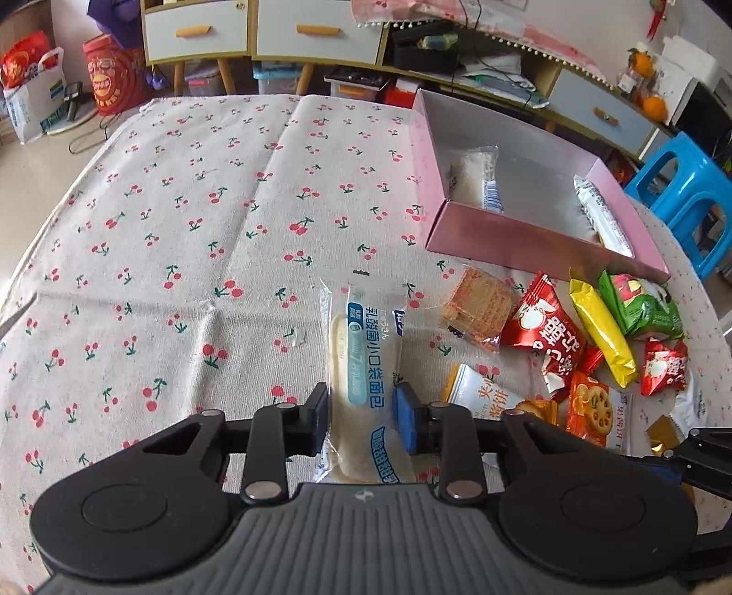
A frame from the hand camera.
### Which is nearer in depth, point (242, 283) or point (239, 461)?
Point (239, 461).

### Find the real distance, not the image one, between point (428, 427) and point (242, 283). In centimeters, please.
14.4cm.

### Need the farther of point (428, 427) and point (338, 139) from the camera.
Point (338, 139).

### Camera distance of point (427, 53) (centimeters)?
74.8cm.

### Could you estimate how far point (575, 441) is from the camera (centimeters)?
7.1cm.

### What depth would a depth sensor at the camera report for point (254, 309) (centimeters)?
18.8cm.

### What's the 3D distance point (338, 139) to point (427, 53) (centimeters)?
75.0cm.

